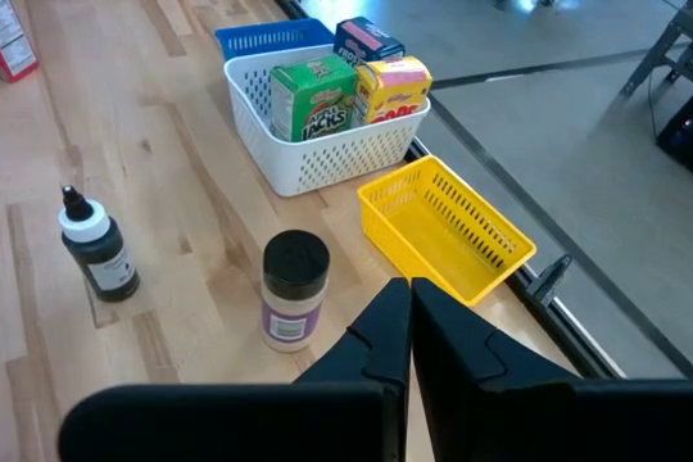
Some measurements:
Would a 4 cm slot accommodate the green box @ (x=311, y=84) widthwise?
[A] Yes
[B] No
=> [B]
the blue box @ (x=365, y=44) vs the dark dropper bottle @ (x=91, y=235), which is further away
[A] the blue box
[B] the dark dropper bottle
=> [A]
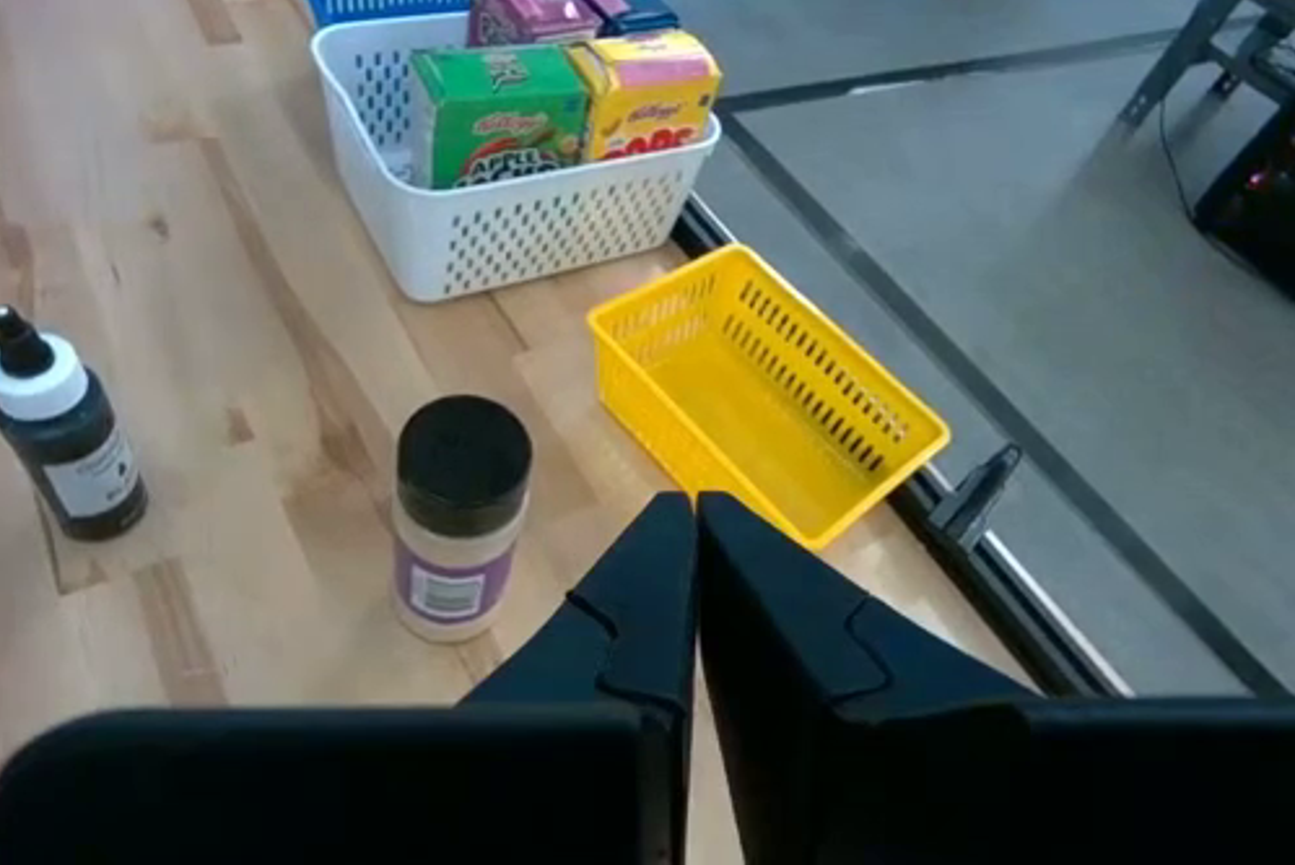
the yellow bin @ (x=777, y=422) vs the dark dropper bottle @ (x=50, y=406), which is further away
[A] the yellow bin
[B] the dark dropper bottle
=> [A]
